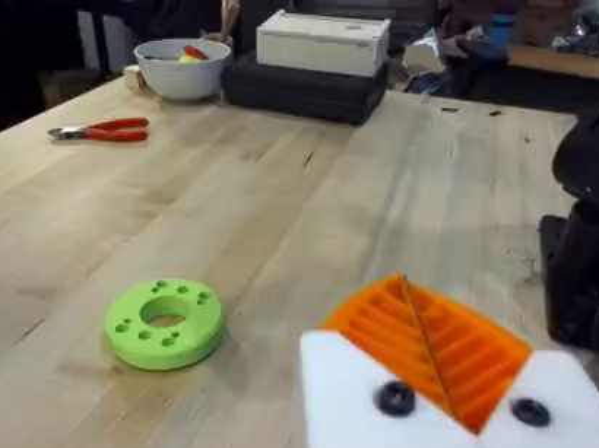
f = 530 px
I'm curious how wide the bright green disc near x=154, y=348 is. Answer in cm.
8.5
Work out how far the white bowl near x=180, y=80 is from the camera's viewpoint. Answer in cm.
80.4
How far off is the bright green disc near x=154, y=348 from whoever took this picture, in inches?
14.6
